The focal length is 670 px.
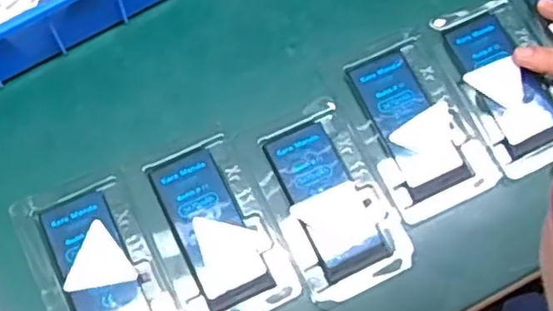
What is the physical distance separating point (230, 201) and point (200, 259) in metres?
0.04

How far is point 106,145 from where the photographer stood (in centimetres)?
44.0

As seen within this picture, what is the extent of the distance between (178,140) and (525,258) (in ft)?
0.79

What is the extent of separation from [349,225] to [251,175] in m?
0.07

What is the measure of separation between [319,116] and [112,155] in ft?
0.47

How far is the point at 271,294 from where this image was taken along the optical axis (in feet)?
1.38

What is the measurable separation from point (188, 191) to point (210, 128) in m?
0.05

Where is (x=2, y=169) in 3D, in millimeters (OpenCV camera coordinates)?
(-179, 9, 429)

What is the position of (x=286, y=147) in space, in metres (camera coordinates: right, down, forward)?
(0.006, -0.005, 0.450)

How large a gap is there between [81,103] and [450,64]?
0.26 m

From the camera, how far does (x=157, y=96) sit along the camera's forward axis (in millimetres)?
453

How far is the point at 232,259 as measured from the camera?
1.399 ft

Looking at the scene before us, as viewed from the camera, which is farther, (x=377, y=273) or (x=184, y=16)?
(x=184, y=16)

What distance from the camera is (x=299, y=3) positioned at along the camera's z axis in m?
0.48

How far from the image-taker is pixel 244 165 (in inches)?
17.51

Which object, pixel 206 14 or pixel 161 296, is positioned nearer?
pixel 161 296

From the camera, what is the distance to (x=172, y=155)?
0.44 m

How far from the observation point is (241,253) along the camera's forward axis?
42.7 cm

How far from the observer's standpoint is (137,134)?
444 millimetres

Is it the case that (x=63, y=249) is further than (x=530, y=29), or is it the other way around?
(x=530, y=29)

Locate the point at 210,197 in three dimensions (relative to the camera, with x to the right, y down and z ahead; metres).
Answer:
(-0.043, 0.027, 0.436)
